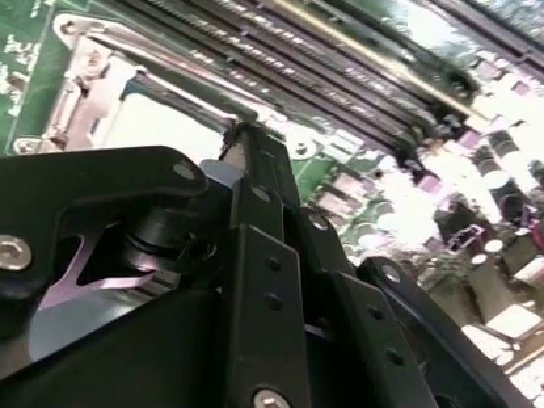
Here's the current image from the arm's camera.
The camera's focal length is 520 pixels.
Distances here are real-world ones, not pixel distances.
The direct distance between the point at (460, 79) and the point at (310, 75) works out to 1.9 in.
Of the point at (460, 79) and the point at (286, 269), the one farther from the camera is the point at (460, 79).
The camera sees the point at (211, 215) at a depth of 4.6 in.
Out of the point at (38, 383) and the point at (12, 129), the one further from the camera is the point at (12, 129).
Judging by eye, the point at (310, 75) is 7.1 in from the camera.
Relative to the camera, the point at (523, 162) sits at a depth of 8.0 in.
The Euclidean distance from the point at (523, 162) to the point at (38, 383) measures 7.6 in.
In the real scene, the point at (211, 215) and the point at (286, 269) are separated by 1.1 in, point to point.
